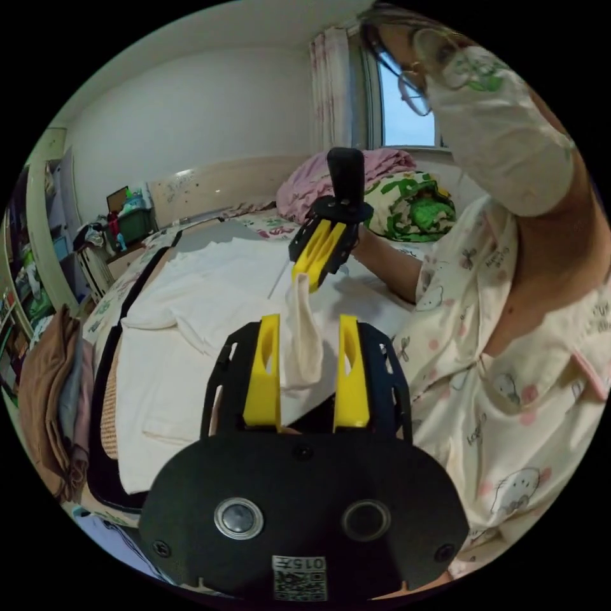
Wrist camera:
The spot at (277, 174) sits 236 centimetres from the camera.
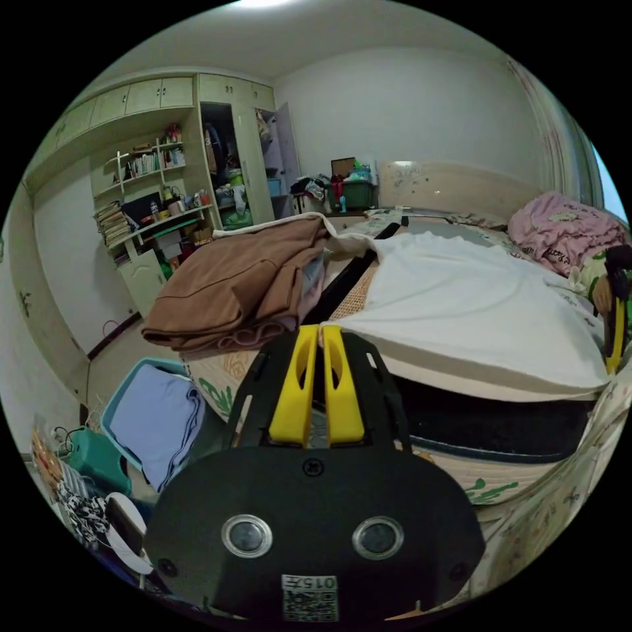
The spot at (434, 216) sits 182 centimetres from the camera.
